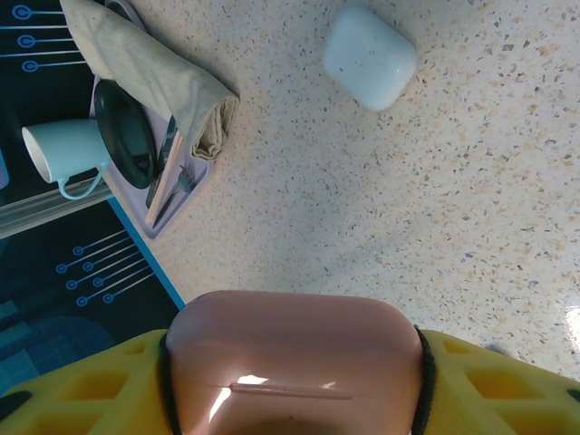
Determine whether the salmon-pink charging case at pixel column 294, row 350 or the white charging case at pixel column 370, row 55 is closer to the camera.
The salmon-pink charging case

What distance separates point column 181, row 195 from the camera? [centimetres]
Approx. 46 cm

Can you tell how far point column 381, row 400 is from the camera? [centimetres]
Approx. 7 cm

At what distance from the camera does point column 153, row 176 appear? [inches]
Approx. 19 in

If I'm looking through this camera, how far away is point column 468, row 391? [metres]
Approx. 0.06 m

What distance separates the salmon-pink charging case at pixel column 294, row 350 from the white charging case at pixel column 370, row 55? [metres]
Approx. 0.18 m

